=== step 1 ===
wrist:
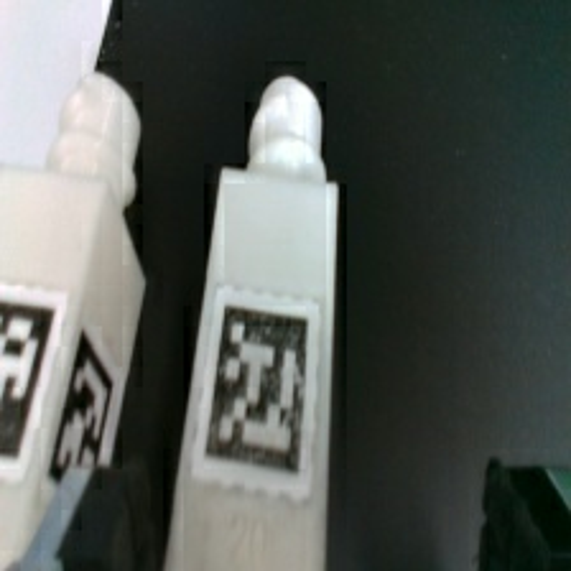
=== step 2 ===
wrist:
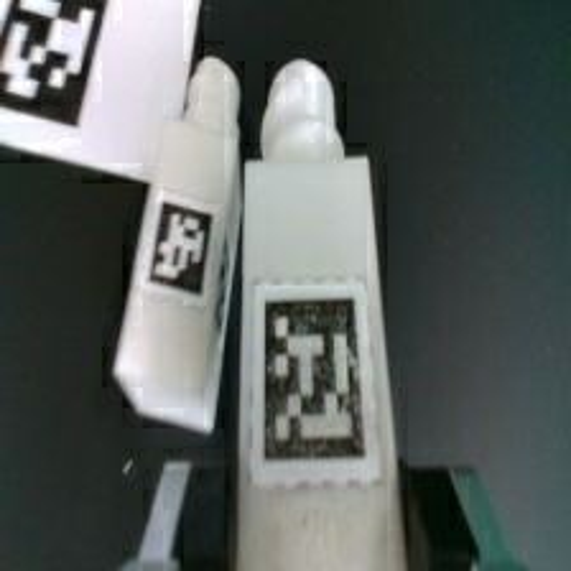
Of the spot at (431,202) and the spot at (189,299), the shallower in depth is the spot at (189,299).
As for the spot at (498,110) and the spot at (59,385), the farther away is the spot at (498,110).
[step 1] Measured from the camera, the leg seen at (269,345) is 88 mm away.
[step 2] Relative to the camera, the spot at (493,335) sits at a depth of 181 mm.
